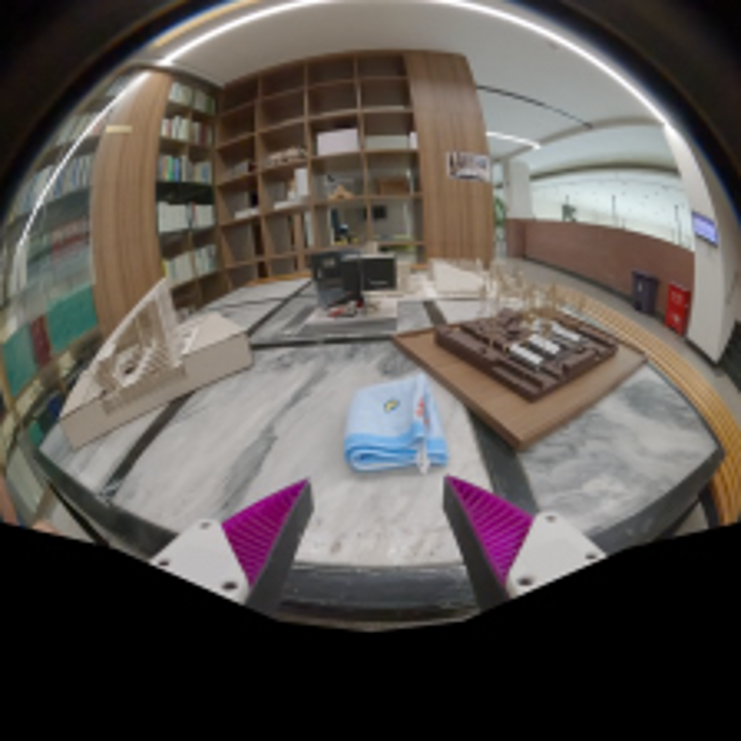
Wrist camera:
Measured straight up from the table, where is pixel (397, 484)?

About 0.0 in

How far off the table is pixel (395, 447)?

About 1.1 in

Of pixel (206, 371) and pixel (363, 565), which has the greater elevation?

Pixel (206, 371)

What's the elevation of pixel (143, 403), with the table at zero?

About 0.9 in

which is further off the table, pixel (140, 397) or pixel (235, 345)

Pixel (235, 345)

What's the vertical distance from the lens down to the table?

About 10.5 in

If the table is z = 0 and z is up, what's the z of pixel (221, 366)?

About 1.1 in

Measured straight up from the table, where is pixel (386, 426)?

About 1.3 in

